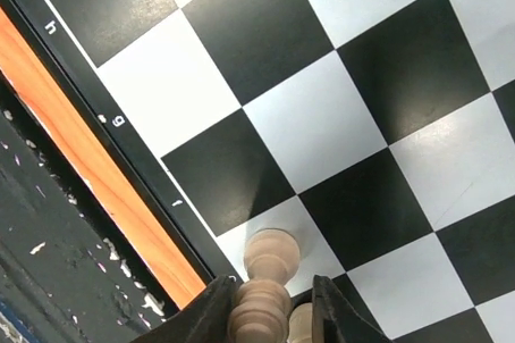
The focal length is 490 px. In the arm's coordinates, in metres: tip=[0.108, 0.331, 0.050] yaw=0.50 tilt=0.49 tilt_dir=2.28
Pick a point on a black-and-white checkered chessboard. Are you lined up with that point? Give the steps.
Black-and-white checkered chessboard: pixel (492, 182)
Where the gripper would land: (273, 286)
Gap right in the image ≈ 0.064 m
Gap up in the image ≈ 0.031 m
Image right, in the arm's axes = (cos(yaw), sin(yaw)) = (cos(0.50), sin(0.50)) = (0.878, 0.479)
Image up, in the arm's axes = (-sin(yaw), cos(yaw)) = (-0.479, 0.878)
Move = gap right × image right + gap up × image up = 0.064 × (0.878, 0.479) + 0.031 × (-0.479, 0.878) = (0.041, 0.058) m
New position = tip + move = (0.108, 0.331) + (0.041, 0.058) = (0.149, 0.389) m
Distance to move = √(0.041² + 0.058²) = 0.071 m
Lined up (within 0.02 m)? 0.071 ≥ 0.02, so no
